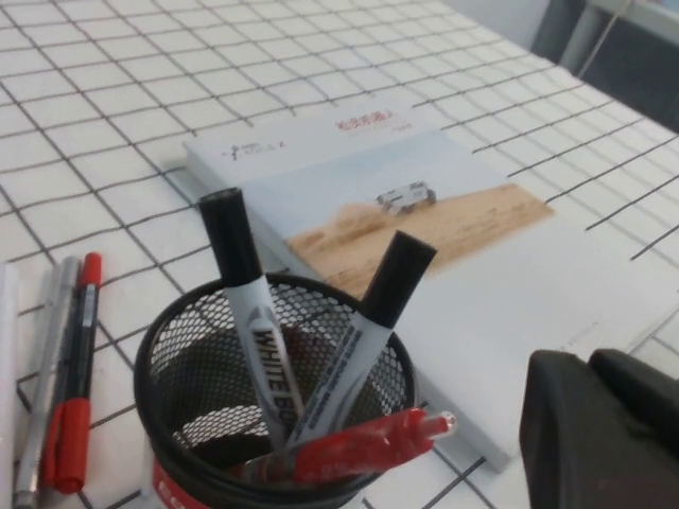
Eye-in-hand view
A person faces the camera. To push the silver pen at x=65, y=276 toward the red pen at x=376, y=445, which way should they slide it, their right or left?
left

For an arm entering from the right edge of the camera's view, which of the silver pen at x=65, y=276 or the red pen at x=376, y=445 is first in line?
the red pen

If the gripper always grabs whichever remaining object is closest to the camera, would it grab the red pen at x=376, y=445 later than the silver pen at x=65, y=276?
no

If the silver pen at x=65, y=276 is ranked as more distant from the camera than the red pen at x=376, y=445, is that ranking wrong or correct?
correct

